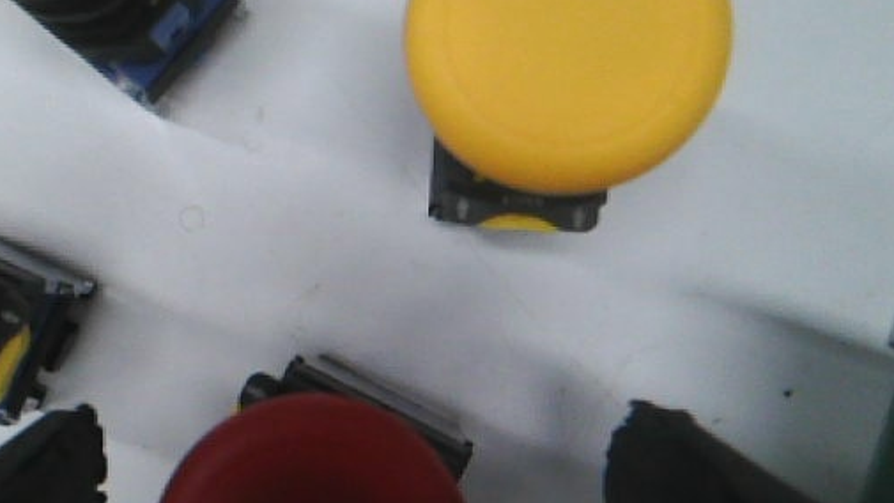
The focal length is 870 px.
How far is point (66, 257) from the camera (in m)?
0.181
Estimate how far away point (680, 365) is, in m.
0.171
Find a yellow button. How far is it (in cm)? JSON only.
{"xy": [567, 27], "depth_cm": 10.2}
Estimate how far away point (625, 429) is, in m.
0.125
